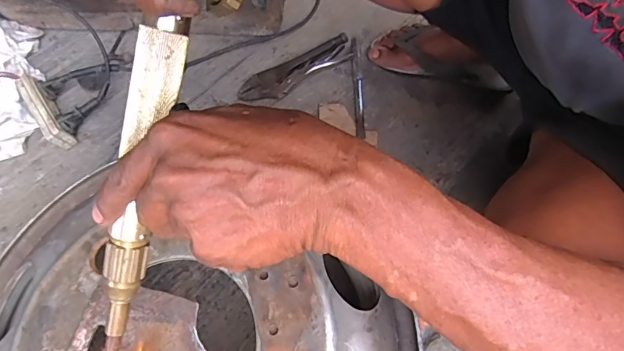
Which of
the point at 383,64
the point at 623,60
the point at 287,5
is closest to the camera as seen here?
the point at 623,60

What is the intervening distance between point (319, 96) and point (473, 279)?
57.9 cm

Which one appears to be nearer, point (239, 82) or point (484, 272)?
point (484, 272)

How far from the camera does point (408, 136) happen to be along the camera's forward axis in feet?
2.329

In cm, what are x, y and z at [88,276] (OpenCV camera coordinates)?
(-20.7, 9.3, 40.4)

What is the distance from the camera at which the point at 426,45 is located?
720 mm

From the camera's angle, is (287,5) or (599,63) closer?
(599,63)

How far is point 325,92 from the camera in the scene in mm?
750

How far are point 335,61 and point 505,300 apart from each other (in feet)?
2.038

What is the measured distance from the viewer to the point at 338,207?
20.0 cm

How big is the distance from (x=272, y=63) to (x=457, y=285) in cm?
66.1

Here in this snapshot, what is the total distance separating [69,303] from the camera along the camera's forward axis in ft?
1.296

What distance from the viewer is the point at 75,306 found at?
0.393m

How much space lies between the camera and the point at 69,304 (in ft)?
1.294

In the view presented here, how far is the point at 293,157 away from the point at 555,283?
5.13 inches

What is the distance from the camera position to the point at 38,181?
2.249 feet

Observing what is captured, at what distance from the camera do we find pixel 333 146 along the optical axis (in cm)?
21.0

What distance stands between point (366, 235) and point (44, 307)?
34.3cm

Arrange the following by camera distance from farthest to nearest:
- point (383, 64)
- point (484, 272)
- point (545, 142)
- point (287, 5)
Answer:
point (287, 5)
point (383, 64)
point (545, 142)
point (484, 272)

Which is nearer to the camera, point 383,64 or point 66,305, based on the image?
point 66,305

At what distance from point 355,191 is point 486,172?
1.769 feet

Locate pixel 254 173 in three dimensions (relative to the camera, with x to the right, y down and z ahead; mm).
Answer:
(-26, -1, 199)

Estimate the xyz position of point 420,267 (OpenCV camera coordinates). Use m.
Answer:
(0.050, 0.042, 0.201)
